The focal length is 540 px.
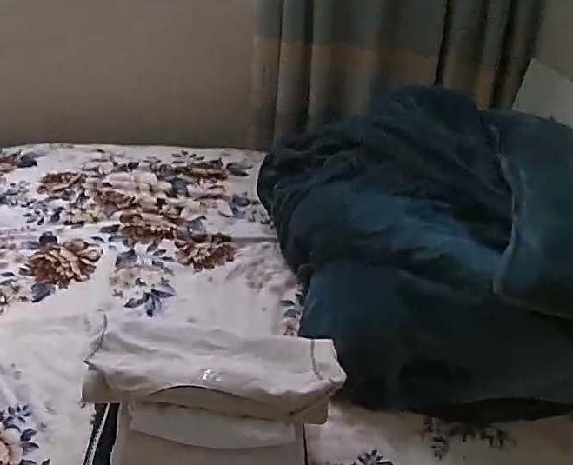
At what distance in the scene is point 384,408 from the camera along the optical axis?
61.6 cm

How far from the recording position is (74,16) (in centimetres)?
109.5

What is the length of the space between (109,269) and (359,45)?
75.7cm

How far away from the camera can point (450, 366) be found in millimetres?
586

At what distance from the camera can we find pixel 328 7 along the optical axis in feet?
3.585

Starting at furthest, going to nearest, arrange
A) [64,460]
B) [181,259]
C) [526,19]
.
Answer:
[526,19] > [181,259] > [64,460]

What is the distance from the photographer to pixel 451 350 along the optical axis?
58.3 centimetres

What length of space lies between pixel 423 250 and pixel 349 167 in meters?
0.218

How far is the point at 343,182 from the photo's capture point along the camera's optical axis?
77.6cm

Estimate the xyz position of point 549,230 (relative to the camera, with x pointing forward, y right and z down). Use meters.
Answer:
(0.569, 0.311, -0.012)

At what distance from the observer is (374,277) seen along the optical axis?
62.9 centimetres

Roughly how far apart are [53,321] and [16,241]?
217mm

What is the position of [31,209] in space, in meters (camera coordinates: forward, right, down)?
(0.870, -0.445, -0.050)

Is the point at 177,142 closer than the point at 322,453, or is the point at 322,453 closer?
the point at 322,453

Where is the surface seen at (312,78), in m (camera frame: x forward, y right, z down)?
(1.171, 0.071, -0.343)

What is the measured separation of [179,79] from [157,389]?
930mm

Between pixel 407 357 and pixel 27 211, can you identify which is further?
pixel 27 211

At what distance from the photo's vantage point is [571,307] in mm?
538

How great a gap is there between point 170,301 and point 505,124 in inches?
23.15

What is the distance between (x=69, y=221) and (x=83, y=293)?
0.650 ft

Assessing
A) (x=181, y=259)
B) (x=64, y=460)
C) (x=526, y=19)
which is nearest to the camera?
(x=64, y=460)

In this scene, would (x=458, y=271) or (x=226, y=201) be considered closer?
(x=458, y=271)

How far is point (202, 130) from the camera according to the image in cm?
129.9
